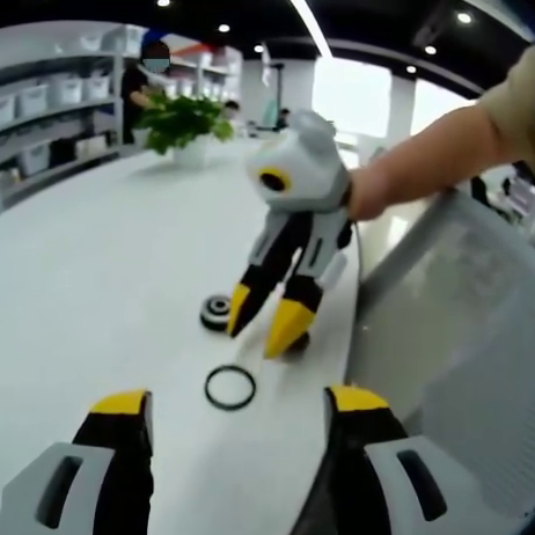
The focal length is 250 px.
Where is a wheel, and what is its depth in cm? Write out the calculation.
Location: (215, 308)
Opposite edges: (215, 295), (215, 331)
Apparent size = 331 - 295 = 36 px
Actual size ≈ 3.9 cm
Distance from the camera = focal length * actual size / apparent size = 250 * 3.9 / 36 = 27.1 cm
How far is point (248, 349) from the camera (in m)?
0.24
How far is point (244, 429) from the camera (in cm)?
17.5
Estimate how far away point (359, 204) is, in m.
0.20
